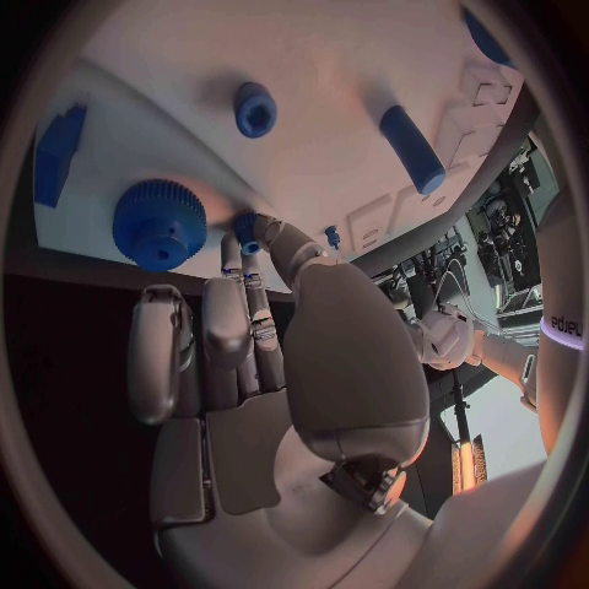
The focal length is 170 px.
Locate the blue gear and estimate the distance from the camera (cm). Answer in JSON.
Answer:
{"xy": [160, 223], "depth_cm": 7.1}

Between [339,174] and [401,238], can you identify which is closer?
[339,174]

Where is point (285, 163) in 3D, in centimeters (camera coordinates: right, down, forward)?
(-0.3, -5.9, 8.2)

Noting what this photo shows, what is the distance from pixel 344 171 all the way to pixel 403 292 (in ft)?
5.487

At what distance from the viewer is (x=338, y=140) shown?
74 millimetres

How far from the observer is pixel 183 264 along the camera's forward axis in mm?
135

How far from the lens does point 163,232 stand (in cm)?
7.2

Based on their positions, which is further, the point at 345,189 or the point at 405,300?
the point at 405,300

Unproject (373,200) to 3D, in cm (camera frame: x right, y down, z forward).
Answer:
(8.8, -7.9, 15.1)

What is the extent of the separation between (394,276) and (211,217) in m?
1.604

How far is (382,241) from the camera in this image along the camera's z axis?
10.04 inches

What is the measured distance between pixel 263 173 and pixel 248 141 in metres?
0.023

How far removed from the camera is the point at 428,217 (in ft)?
0.743

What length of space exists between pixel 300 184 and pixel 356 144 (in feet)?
0.139

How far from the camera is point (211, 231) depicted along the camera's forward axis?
0.116 metres

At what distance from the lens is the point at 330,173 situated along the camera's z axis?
0.100 meters

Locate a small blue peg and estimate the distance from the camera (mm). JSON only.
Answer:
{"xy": [246, 228], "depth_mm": 111}

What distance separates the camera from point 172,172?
63 mm

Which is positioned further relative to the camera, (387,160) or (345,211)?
(345,211)
